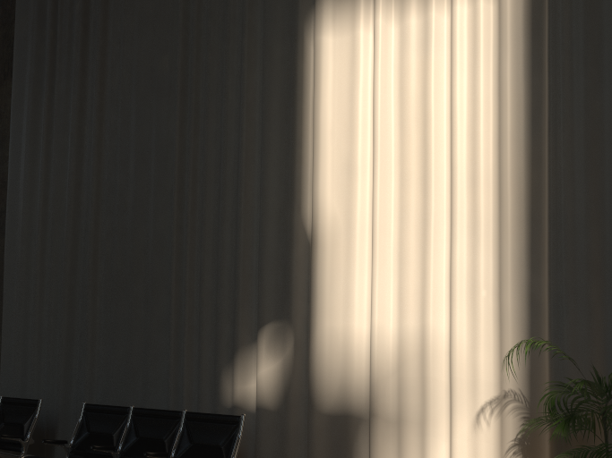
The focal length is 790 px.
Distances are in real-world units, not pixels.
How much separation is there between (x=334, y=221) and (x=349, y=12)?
1.75 m

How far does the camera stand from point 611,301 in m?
5.36

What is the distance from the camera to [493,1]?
6201 millimetres

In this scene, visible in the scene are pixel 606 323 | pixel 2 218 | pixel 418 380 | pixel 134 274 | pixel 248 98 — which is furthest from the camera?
pixel 2 218

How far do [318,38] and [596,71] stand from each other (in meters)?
2.33

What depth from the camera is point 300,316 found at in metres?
6.70

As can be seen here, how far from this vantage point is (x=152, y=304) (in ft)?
24.9

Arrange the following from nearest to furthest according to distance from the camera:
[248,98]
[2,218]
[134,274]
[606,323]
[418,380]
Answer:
[606,323], [418,380], [248,98], [134,274], [2,218]

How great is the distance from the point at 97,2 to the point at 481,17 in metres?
4.39

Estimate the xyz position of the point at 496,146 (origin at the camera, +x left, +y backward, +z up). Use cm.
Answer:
(-141, -599, 60)

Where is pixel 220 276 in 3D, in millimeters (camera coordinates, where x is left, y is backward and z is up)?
(777, -7160, -439)

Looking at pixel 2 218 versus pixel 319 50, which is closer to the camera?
pixel 319 50

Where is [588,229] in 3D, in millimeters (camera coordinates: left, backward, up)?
(-1946, -5539, -11)

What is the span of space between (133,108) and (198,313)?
7.43 feet

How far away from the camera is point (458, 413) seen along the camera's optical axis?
5.78 metres

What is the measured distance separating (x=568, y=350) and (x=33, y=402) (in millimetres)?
4823

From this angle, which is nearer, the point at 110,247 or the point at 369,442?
the point at 369,442

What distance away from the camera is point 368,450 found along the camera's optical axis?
244 inches

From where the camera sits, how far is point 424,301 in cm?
607

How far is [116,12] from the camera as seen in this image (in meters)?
8.39

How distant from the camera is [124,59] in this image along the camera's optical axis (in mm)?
8212

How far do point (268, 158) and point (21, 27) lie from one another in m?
4.05
